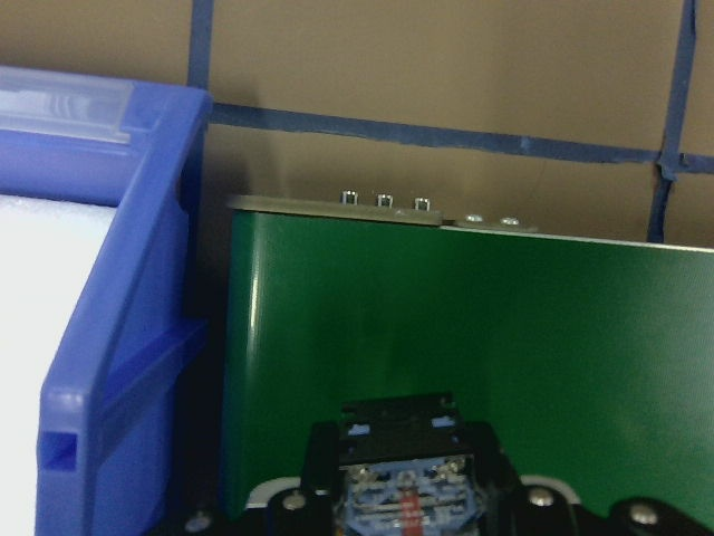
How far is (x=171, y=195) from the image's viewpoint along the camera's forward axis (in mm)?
179

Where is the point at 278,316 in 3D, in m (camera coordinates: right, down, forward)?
(-0.031, 0.017, 0.194)

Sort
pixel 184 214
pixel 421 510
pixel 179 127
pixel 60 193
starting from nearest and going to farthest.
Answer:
pixel 421 510 → pixel 179 127 → pixel 60 193 → pixel 184 214

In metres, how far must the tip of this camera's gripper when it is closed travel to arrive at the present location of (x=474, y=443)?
0.029

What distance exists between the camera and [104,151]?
0.191 metres

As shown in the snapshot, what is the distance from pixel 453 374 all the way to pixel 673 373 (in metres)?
0.091

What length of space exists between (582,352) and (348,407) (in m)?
0.106

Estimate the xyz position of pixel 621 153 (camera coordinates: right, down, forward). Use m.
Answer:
(0.138, -0.061, 0.272)

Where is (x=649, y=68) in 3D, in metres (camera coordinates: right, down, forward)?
(0.151, -0.105, 0.268)

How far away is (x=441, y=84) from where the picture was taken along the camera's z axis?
26.1cm

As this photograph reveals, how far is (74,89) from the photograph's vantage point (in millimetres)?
199

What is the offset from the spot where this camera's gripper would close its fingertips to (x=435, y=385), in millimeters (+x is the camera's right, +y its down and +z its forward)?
(17, -12, 41)

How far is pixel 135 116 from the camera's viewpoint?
194 mm

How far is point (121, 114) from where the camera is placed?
0.636ft

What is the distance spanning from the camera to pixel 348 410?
0.496ft

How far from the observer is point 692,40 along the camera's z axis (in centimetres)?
26.8

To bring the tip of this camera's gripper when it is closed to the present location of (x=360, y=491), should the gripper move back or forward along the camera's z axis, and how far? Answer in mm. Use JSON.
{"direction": "back", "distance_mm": 36}

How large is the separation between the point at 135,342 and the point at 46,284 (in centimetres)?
7.7

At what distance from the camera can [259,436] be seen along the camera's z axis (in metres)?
0.198

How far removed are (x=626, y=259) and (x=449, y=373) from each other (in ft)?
0.270

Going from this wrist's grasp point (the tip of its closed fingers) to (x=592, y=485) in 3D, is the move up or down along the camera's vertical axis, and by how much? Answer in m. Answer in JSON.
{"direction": "down", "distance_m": 0.030}

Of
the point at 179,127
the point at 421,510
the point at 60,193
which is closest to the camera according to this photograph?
the point at 421,510

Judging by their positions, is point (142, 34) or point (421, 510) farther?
point (142, 34)

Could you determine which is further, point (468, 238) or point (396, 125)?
point (396, 125)

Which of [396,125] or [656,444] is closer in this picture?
[656,444]

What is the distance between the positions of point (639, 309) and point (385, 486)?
0.137 meters

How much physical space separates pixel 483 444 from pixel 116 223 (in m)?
0.127
